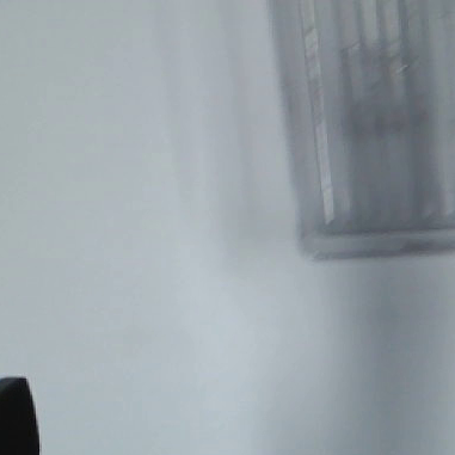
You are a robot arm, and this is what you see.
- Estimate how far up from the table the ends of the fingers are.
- approximately 21.1 cm
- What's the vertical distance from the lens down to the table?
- approximately 32.7 cm
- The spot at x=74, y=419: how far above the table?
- approximately 0.0 cm
